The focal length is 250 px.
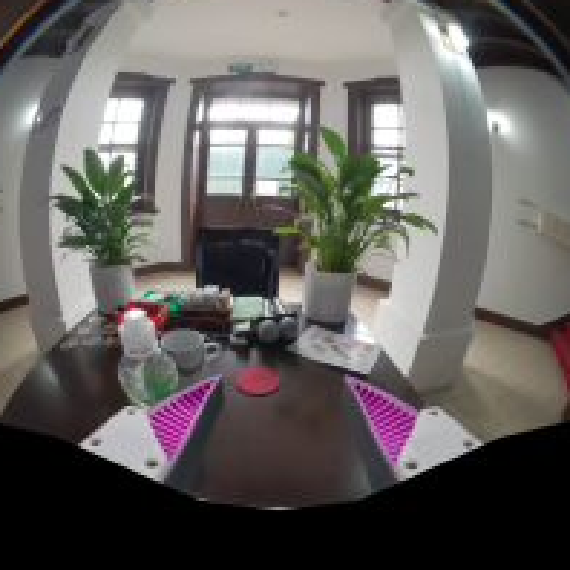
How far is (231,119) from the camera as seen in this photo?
3054 millimetres

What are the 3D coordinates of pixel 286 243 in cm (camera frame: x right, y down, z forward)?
(2.3, -64.3, 384.4)

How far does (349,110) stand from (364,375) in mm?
3553

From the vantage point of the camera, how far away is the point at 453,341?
3.934 feet

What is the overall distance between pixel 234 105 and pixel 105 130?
1947mm

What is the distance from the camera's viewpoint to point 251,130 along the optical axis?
10.349 feet

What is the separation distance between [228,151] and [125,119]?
5.599ft

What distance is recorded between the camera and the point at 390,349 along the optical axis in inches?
58.95

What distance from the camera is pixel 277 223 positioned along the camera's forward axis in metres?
3.683

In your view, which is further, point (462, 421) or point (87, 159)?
point (462, 421)

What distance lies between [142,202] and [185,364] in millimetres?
3363

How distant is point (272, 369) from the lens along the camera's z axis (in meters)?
0.520

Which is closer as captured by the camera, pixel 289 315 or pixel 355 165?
pixel 355 165

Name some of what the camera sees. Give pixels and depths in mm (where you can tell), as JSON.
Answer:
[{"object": "dark round table", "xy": [280, 421], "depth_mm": 378}, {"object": "paper", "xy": [341, 349], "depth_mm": 603}, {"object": "red coaster", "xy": [257, 384], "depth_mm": 465}, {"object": "white bottle", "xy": [139, 338], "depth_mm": 210}, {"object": "clear cup", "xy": [165, 381]}]

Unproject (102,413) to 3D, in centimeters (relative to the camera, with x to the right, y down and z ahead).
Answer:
(-32.4, 23.1, 31.0)

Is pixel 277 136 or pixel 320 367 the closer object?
pixel 320 367

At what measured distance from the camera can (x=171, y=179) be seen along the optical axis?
3002mm

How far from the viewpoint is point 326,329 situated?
27.74 inches
